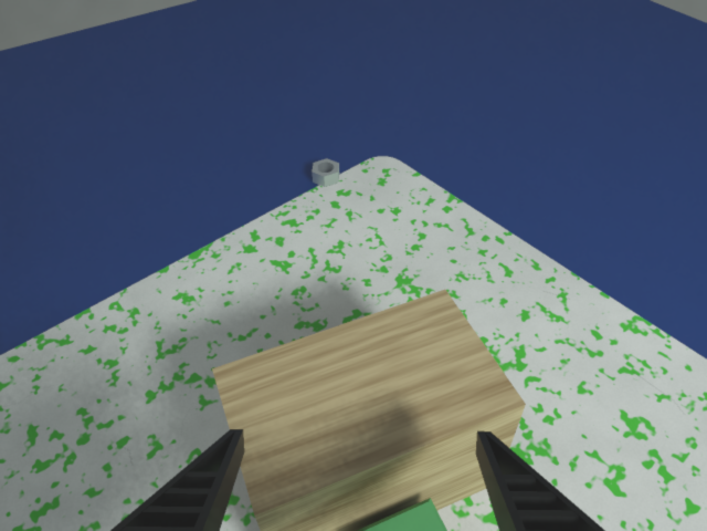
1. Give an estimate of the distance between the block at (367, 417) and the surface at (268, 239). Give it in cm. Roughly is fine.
17cm
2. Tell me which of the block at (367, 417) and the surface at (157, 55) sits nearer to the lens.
The block at (367, 417)
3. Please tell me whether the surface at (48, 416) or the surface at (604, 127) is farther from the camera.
The surface at (604, 127)
